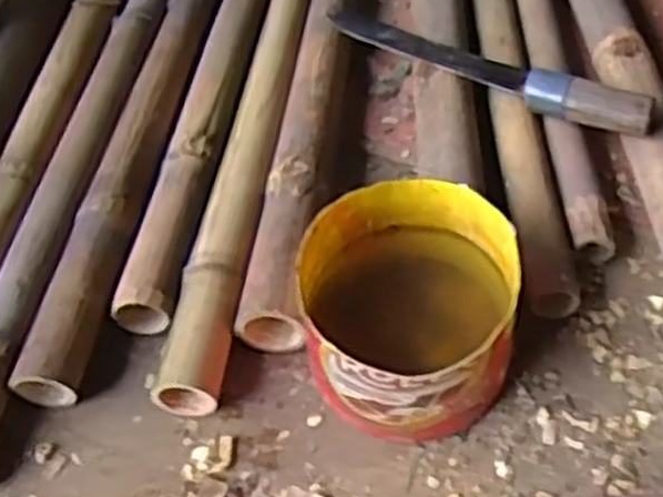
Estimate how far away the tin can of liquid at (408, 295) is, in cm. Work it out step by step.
Edge pixels: (408, 179), (408, 441)
Actual size ≈ 18.5 cm
Apparent size = 441 - 179 = 262 px
Focal length ≈ 880 px
Distance = focal length × actual size / apparent size = 880 × 18.5 / 262 = 62.1 cm
